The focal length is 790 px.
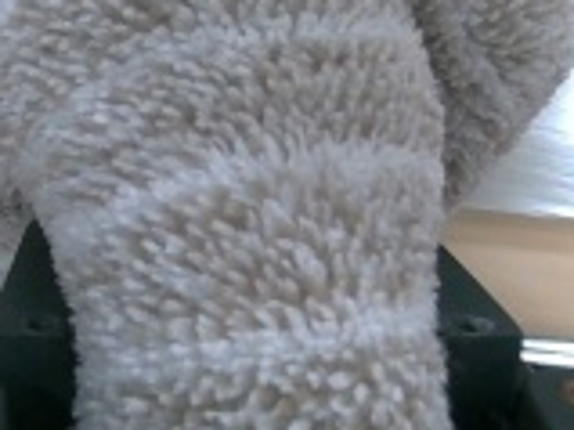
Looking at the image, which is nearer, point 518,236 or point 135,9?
point 135,9

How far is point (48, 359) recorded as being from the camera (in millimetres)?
71

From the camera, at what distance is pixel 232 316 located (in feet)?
0.23

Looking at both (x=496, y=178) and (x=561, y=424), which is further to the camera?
(x=496, y=178)

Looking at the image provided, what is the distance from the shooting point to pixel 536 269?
0.475ft

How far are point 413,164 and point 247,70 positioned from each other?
1.8 centimetres

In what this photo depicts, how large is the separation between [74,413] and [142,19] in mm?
39

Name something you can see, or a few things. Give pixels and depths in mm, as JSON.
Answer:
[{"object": "fluffy striped towel", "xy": [207, 102], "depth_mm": 74}]

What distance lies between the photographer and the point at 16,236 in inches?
3.51

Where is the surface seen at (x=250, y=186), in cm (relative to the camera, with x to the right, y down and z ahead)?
(-0.4, -0.3, 7.2)

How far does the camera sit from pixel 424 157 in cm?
8.0

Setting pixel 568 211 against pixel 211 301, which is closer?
pixel 211 301

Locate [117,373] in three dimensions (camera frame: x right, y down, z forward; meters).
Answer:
(-0.015, 0.014, 0.070)

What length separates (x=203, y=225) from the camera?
71 millimetres

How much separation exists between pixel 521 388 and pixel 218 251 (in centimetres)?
3.2

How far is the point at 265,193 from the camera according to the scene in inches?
2.84

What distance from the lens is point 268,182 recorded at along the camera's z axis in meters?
0.07

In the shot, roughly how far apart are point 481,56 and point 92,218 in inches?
1.79
